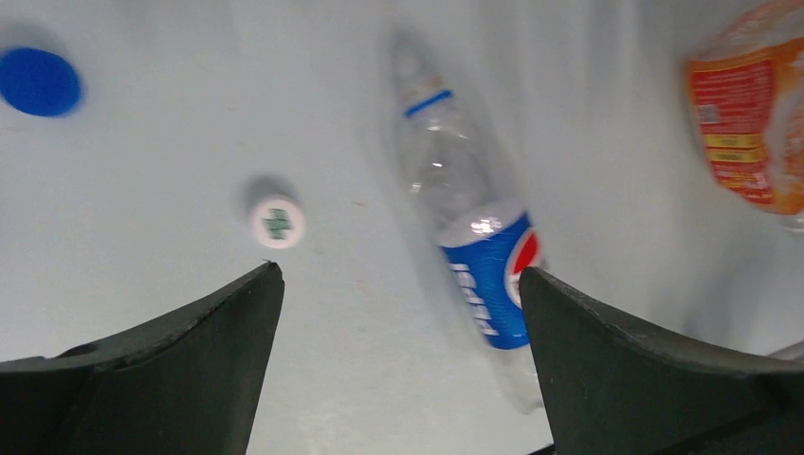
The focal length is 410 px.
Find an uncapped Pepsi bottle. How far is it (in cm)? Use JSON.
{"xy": [479, 252], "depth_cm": 23.3}
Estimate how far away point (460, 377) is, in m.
0.31
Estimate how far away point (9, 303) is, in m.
0.21
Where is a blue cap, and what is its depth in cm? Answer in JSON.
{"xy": [38, 81], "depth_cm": 18.7}
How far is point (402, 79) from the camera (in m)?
0.25
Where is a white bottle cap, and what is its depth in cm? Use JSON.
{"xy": [277, 221], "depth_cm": 23.1}
